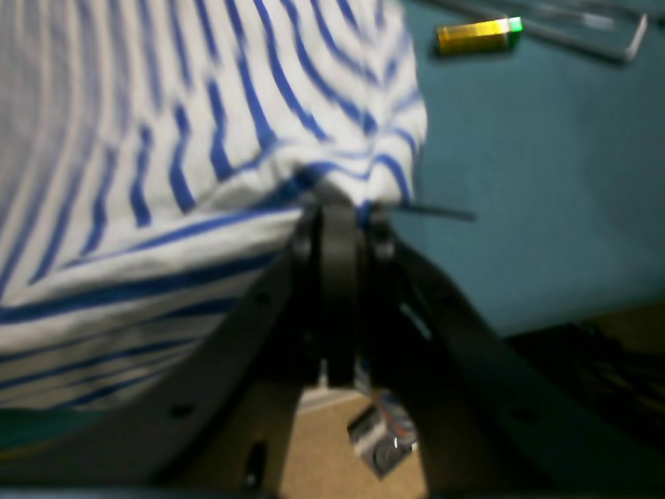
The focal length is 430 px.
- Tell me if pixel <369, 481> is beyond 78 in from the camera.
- no
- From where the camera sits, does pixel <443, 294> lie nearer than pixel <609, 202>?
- yes
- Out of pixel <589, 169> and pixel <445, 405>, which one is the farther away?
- pixel <589, 169>
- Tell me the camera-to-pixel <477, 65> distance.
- about 10.1 in
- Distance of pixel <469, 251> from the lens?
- about 9.4 in
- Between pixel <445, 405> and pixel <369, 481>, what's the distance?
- about 38.5 in
